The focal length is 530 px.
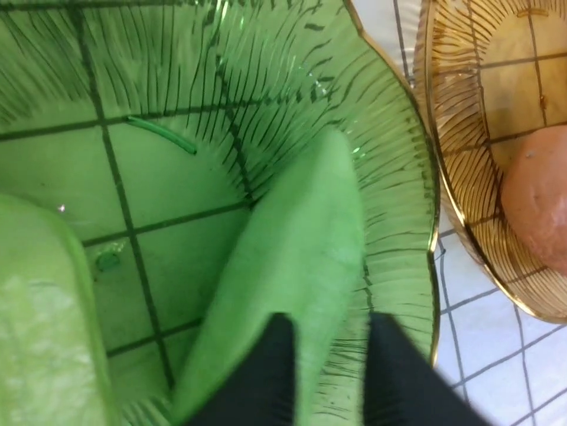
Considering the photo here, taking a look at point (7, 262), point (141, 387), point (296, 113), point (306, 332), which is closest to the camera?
point (7, 262)

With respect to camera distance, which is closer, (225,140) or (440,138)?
(225,140)

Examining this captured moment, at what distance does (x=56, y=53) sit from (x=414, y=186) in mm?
138

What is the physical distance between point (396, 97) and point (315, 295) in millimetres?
85

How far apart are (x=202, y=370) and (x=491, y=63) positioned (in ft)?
0.705

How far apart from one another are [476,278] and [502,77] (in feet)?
0.364

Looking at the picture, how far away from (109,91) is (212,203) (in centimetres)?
5.4

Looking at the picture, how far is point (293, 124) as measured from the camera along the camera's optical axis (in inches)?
8.63

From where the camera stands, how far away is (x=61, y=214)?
18.6 cm

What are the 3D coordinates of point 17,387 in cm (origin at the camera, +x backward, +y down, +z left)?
(-13.9, 4.4, 6.6)

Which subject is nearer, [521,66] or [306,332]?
[306,332]

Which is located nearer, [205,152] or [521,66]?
[205,152]

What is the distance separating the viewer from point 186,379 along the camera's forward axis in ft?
0.646

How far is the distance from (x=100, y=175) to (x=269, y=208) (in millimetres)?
59

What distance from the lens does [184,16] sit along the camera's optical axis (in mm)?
197

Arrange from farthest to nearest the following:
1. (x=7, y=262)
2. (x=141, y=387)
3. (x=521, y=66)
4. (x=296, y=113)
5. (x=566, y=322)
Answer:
1. (x=521, y=66)
2. (x=566, y=322)
3. (x=296, y=113)
4. (x=141, y=387)
5. (x=7, y=262)

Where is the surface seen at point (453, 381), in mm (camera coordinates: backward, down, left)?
(-271, 88, -88)

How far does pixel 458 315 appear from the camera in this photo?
0.273m

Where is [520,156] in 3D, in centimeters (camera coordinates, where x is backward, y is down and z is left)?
(-25.8, -2.8, -11.7)

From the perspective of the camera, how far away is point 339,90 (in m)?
0.212

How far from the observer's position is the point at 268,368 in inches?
3.51

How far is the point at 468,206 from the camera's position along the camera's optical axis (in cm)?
27.1

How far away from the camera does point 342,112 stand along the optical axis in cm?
21.6
